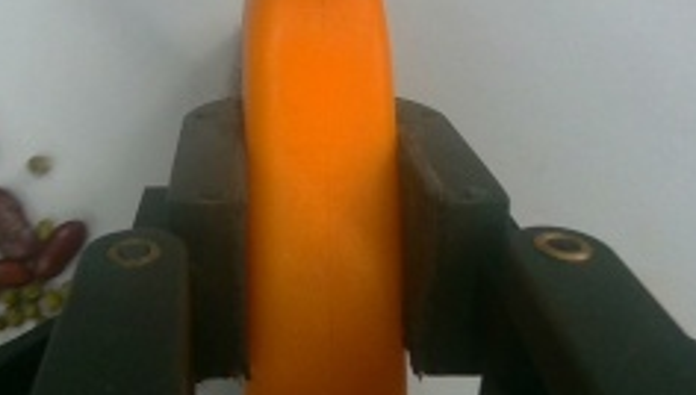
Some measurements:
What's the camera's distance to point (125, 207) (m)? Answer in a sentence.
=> It's 0.146 m away.
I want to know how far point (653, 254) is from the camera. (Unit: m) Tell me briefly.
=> About 0.191 m from the camera.
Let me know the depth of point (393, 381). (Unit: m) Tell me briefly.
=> Looks like 0.089 m.
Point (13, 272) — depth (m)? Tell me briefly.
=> Looks like 0.135 m.
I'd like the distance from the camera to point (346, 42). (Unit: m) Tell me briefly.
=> 0.080 m.
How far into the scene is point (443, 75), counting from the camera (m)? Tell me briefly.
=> Looks like 0.177 m.
